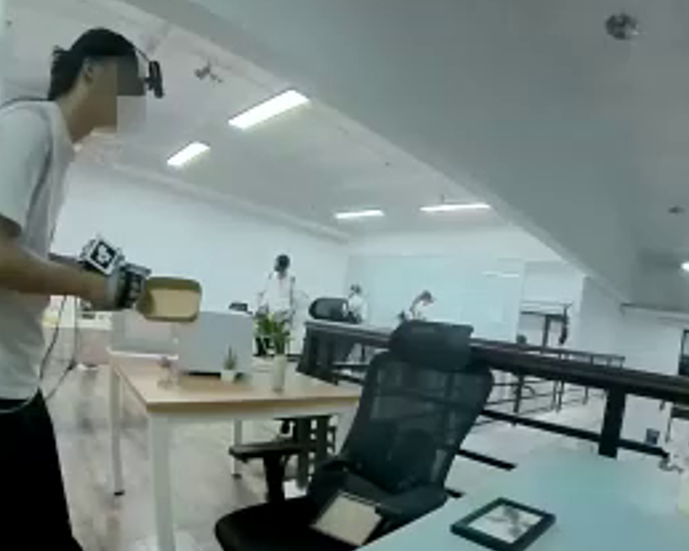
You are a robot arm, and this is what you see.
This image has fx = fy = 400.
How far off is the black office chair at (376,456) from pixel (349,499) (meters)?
Approximately 0.186 m
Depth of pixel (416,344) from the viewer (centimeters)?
Approximately 139.4 cm
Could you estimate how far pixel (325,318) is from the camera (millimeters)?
Approximately 2859 mm
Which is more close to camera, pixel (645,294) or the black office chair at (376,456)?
The black office chair at (376,456)
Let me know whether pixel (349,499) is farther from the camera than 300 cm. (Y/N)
N
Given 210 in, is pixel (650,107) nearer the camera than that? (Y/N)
Y
